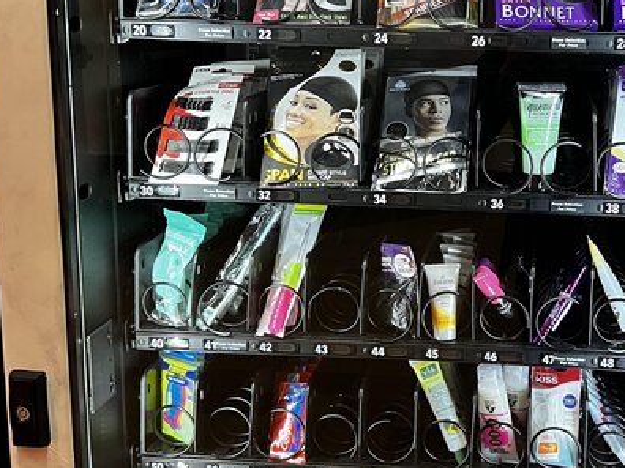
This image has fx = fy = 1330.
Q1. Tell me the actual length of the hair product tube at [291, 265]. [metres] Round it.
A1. 0.2 m.

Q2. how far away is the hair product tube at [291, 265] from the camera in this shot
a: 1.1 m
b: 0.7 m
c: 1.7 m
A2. c

